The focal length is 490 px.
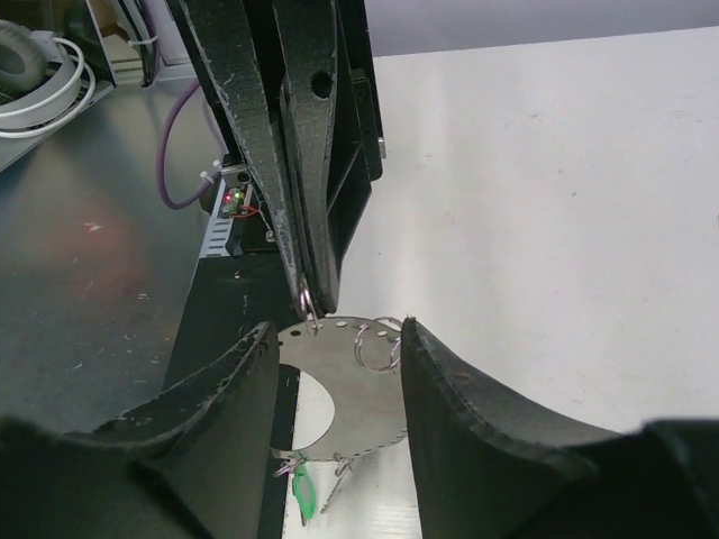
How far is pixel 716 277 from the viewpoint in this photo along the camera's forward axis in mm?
438

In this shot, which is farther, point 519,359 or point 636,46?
point 636,46

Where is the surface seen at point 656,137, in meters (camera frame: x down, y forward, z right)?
(-0.147, 0.549, 0.331)

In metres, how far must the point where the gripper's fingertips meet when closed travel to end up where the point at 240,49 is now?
0.11

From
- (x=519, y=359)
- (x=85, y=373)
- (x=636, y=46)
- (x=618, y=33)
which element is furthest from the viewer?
(x=618, y=33)

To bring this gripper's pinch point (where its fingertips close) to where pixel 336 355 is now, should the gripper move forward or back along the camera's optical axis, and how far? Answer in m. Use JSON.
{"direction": "forward", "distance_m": 0.029}

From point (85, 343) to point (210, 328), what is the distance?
130 mm

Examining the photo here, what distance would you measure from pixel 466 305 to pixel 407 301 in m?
0.06

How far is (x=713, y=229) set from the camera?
1.535 ft

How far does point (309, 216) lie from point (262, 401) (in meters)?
0.09

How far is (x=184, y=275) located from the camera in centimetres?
50.9

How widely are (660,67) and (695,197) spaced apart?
0.737 ft

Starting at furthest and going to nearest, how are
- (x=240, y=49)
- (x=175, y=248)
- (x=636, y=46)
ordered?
(x=636, y=46), (x=175, y=248), (x=240, y=49)

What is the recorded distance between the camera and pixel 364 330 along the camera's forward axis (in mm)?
172

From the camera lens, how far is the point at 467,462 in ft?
0.22

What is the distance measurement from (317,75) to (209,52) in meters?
0.04

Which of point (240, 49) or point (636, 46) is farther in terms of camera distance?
point (636, 46)

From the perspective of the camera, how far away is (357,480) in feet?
1.22

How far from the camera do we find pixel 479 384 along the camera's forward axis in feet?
0.31

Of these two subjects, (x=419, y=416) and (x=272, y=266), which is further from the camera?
(x=272, y=266)

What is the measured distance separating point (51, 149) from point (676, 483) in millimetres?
807

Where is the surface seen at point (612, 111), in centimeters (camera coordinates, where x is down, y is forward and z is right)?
(-18.7, 58.2, 29.9)

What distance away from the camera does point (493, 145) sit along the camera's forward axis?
57.1cm

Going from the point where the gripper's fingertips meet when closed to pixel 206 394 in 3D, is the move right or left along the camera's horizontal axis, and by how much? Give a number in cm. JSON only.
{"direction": "left", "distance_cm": 2.2}

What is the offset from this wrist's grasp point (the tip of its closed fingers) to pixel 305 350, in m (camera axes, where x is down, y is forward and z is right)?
(0.011, 0.030, -0.014)

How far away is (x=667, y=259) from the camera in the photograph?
1.493 ft

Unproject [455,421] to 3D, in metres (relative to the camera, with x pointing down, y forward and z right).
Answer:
(0.024, 0.077, 0.015)
